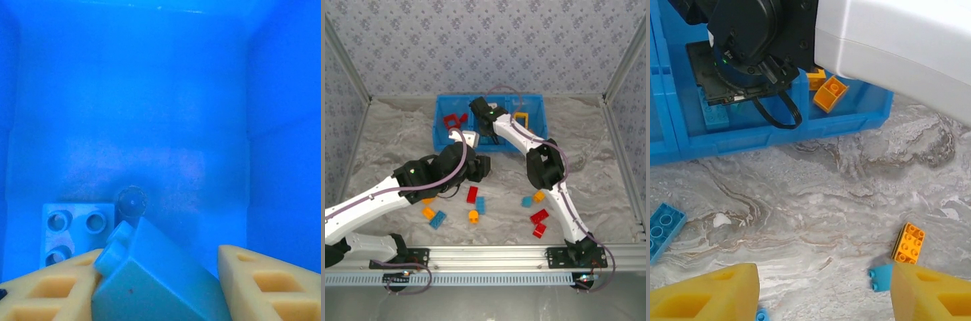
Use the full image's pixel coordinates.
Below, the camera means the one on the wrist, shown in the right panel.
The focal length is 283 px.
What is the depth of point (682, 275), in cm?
32.2
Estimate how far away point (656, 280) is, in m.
0.313
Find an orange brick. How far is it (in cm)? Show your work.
Location: (830, 93)
Opposite edges: (819, 106), (839, 81)
Size in the image = sqrt((839 - 819)**2 + (106 - 81)**2) = 32 px
Physical size ~ 5.4 cm
Distance from the camera = focal length * physical size / size in the image = 283 * 5.4 / 32 = 47.8 cm
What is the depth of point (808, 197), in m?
0.409
